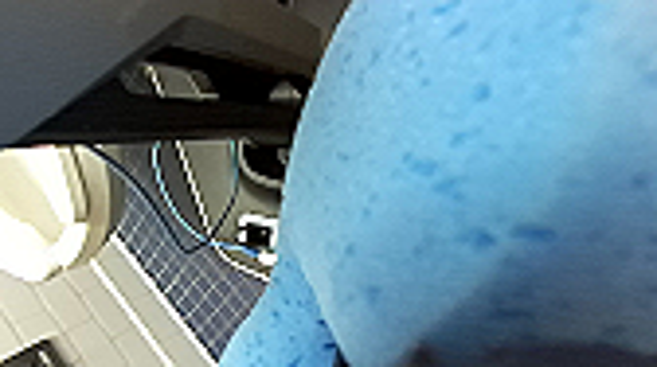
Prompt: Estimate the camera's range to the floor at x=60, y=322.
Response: Approx. 0.947m.

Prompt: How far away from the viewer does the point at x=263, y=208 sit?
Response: Approx. 0.471m.

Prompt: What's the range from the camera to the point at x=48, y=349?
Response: Approx. 0.892m.

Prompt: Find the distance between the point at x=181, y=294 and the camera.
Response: Approx. 1.062m.

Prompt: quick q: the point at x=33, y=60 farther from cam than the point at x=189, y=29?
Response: Nope.

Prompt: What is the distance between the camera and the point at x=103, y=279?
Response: Approx. 1.063m.

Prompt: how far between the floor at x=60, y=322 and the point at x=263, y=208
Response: Approx. 0.876m.

